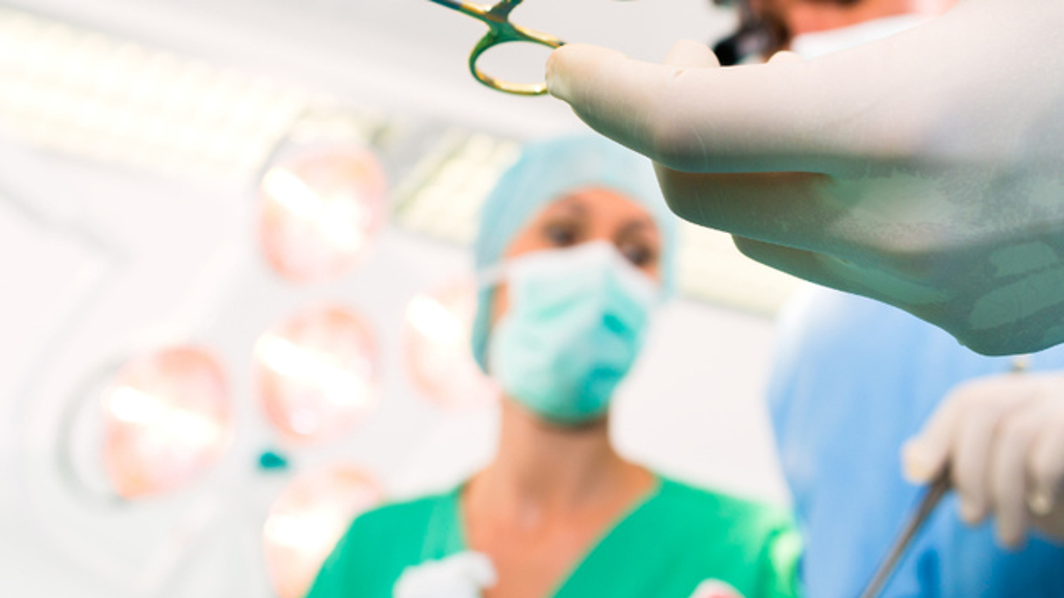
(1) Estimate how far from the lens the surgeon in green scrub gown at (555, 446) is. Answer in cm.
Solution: That's 118.0 centimeters.
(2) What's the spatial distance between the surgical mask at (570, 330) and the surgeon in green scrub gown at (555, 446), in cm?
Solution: The distance is about 10.7 centimeters.
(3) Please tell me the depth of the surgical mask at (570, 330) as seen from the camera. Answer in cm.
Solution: About 114.5 centimeters from the camera.
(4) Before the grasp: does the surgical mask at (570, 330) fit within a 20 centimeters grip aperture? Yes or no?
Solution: yes
